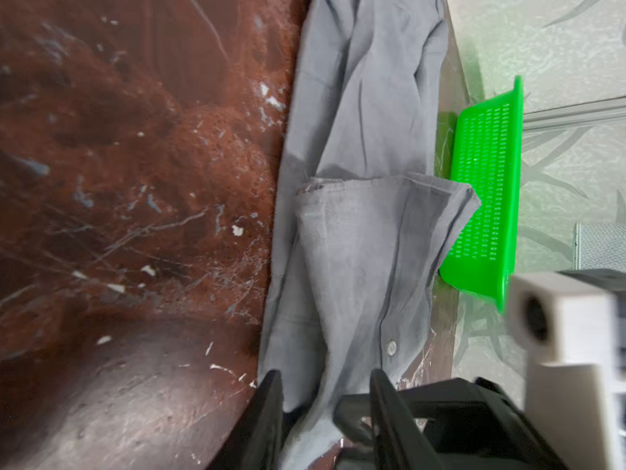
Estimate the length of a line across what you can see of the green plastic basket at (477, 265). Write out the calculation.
Physical size ≈ 31.5 cm
Edges: (474, 296), (495, 97)
Apparent size = √((495 − 474)² + (296 − 97)²) = 200 px
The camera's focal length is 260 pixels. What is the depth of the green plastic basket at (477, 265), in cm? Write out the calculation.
Distance = focal length × physical size / apparent size = 260 × 31.5 / 200 = 41.0 cm
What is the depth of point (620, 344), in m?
0.10
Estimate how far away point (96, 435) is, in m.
0.09
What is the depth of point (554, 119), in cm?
62.4
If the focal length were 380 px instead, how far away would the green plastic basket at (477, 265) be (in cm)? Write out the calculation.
Distance = focal length × physical size / apparent size = 380 × 31.5 / 200 = 59.9 cm
